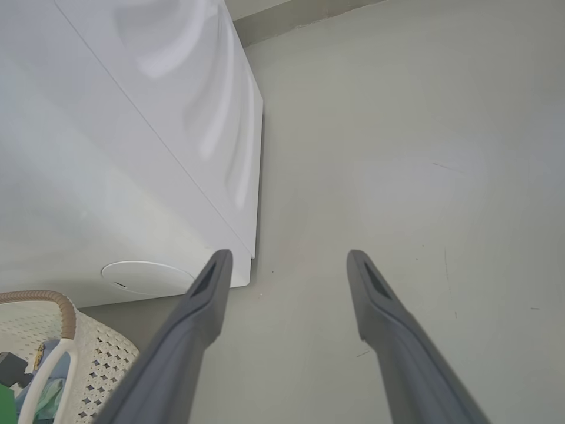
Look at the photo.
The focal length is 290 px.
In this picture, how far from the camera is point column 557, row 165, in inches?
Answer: 13.2 in
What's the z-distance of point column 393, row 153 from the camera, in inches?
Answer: 16.5 in
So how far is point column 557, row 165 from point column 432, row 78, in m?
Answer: 0.237 m
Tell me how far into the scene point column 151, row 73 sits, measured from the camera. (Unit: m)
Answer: 0.224 m
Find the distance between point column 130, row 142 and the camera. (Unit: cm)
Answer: 19.1 cm
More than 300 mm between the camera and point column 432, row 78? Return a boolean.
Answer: True
